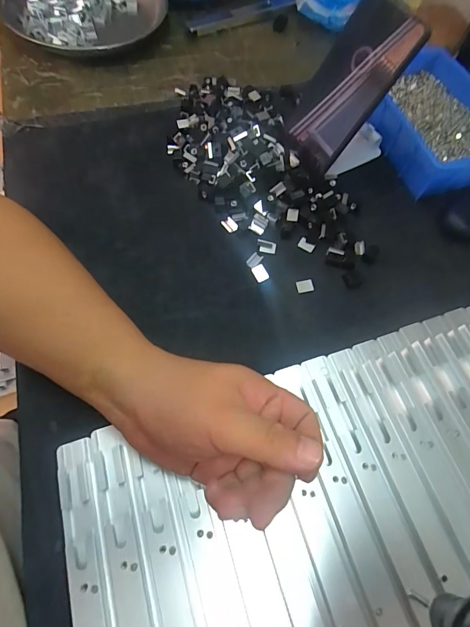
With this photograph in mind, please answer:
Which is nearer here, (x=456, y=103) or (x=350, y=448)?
(x=350, y=448)

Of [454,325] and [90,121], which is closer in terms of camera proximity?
[454,325]

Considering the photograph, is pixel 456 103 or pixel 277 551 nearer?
pixel 277 551

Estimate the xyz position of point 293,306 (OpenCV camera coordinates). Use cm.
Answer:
(5.7, -0.8, 34.7)

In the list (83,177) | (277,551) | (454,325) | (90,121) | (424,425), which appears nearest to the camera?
(277,551)

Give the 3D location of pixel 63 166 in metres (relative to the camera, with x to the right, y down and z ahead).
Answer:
(-0.198, -0.170, 0.410)

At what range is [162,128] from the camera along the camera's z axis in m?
0.429

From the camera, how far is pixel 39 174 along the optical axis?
0.400 metres

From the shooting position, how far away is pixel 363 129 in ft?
1.378

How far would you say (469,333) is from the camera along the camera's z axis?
13.22 inches

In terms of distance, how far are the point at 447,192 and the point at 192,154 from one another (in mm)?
298

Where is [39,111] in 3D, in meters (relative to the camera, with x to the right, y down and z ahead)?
(-0.248, -0.258, 0.446)

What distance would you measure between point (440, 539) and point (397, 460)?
5.3 cm

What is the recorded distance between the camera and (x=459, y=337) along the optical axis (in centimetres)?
33.6

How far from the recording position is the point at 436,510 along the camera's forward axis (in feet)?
0.875

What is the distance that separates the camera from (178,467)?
9.98 inches

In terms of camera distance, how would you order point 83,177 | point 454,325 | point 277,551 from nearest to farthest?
point 277,551 < point 454,325 < point 83,177

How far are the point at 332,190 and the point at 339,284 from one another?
0.111 metres

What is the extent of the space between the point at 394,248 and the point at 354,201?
0.070 metres

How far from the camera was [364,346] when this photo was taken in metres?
0.333

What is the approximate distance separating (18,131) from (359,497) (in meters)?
0.531

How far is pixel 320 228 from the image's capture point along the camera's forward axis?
1.233ft

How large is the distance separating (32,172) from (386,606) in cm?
50.4
